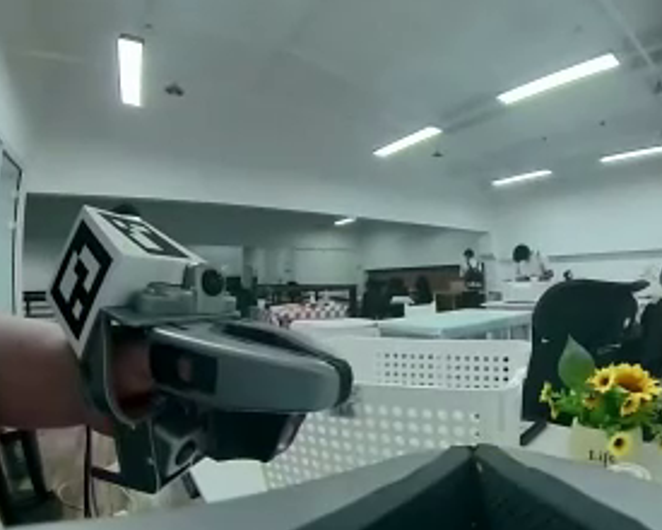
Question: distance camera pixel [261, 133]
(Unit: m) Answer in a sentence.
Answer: From the lens, pixel [261, 133] is about 5.49 metres away.

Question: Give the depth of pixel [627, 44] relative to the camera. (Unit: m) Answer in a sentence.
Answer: The z-distance from the camera to pixel [627, 44] is 2.67 metres.

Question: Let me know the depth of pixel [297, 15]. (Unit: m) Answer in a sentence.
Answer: From the viewpoint of this photo, pixel [297, 15] is 3.43 metres away.

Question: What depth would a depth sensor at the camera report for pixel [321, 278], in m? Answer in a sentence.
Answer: The camera sees pixel [321, 278] at a depth of 6.04 metres.

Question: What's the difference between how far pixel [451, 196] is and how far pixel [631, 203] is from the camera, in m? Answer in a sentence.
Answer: In this image, pixel [451, 196] is behind pixel [631, 203] by roughly 1.73 metres.

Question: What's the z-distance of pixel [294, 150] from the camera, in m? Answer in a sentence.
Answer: Pixel [294, 150] sits 5.65 metres from the camera.

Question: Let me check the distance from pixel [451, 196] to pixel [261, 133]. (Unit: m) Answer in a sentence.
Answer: The distance separating pixel [451, 196] and pixel [261, 133] is roughly 3.32 metres.

